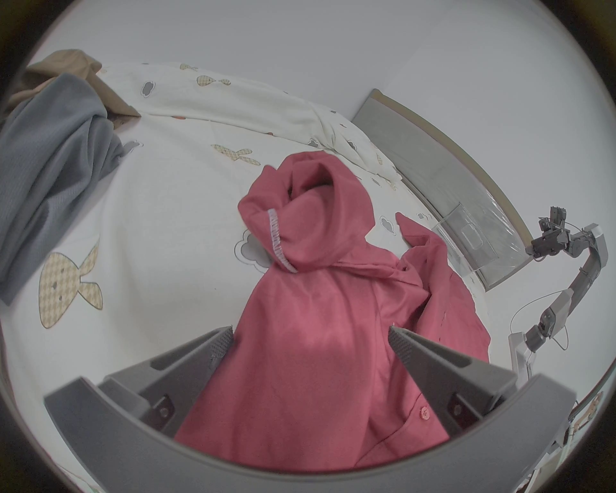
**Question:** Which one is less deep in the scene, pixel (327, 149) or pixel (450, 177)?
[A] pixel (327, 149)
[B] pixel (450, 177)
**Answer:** A

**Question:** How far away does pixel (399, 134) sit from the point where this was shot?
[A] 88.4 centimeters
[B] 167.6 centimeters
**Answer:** A

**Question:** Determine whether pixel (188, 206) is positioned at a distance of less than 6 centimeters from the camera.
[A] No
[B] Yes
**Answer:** A

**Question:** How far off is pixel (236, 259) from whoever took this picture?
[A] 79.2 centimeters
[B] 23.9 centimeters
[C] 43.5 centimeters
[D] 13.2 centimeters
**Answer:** D

